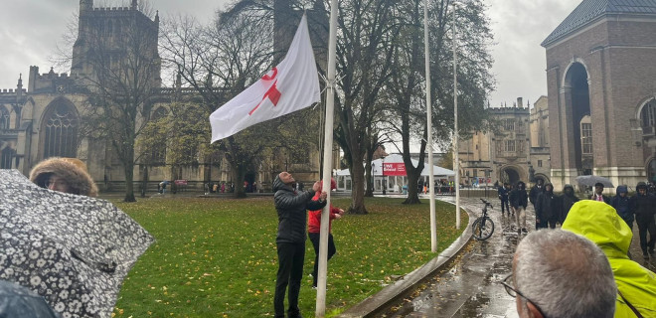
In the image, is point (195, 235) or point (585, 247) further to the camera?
point (195, 235)

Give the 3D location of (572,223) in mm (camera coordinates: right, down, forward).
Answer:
(1327, 349, 2148)

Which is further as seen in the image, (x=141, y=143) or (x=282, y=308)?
(x=141, y=143)

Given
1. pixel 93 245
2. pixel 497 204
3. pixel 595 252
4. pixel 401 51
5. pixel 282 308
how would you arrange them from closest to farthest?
pixel 595 252 → pixel 93 245 → pixel 282 308 → pixel 401 51 → pixel 497 204

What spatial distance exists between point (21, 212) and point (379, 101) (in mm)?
21495

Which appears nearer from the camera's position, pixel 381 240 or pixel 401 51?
pixel 381 240

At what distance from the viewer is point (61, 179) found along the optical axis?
273cm

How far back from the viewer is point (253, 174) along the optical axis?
176 feet

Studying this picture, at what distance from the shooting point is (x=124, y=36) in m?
34.9

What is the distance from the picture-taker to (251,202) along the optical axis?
29984 mm

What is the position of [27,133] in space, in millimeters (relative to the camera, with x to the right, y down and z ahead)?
(-42138, -3552, 55375)

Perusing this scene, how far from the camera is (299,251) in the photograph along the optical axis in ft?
17.3

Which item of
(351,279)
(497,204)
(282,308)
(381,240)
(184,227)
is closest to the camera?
(282,308)

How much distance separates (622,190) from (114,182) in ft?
181

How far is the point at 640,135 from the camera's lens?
32.2 metres

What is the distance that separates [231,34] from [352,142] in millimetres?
7927

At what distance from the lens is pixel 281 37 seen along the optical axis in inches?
716

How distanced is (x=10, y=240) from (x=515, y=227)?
17614 mm

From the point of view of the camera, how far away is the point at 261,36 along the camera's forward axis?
54.6 feet

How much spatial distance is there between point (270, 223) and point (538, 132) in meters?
75.0

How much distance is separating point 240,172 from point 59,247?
36.3 m

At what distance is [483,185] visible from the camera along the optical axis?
7081cm

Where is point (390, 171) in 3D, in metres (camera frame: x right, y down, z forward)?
(7.07, 1.41, 44.97)
